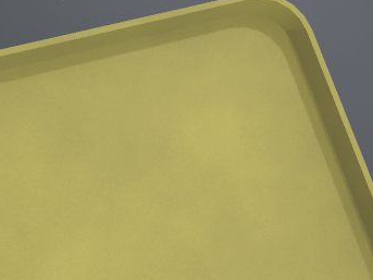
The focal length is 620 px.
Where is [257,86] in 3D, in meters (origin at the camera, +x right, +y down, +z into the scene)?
(0.028, -0.021, 0.243)

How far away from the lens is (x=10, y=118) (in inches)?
8.57

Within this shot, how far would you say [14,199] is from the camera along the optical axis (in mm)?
211

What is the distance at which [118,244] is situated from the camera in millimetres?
215

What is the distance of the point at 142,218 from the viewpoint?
0.219 meters

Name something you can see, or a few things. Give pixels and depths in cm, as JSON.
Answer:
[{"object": "tray", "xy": [91, 242], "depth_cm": 21.3}]

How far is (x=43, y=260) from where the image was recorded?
0.208 meters

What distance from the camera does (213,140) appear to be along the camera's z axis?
233 millimetres

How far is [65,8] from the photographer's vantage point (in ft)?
0.777

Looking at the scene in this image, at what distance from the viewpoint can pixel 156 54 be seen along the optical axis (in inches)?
9.33

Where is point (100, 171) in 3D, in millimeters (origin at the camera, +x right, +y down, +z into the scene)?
(-31, 11, 220)
